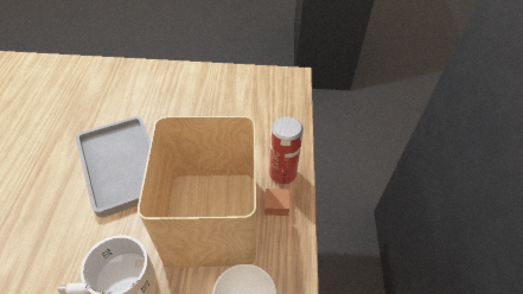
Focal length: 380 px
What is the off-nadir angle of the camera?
40 deg.
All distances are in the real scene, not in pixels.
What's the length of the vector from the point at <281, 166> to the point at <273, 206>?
7.2 cm.
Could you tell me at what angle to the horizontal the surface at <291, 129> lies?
1 deg.
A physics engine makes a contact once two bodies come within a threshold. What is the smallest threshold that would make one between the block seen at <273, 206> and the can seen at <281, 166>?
2.4 cm.
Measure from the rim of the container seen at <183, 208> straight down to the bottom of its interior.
15.8 cm.
